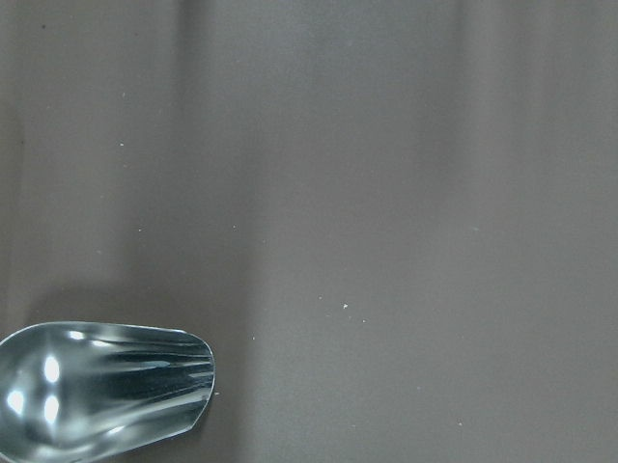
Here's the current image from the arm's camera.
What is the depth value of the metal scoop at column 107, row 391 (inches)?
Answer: 12.4 in.
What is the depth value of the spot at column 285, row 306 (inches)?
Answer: 12.9 in.
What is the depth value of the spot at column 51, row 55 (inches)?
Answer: 12.9 in.
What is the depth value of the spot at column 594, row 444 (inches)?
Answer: 12.8 in.
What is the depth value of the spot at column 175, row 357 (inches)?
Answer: 12.6 in.
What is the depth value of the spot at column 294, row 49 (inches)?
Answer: 12.8 in.
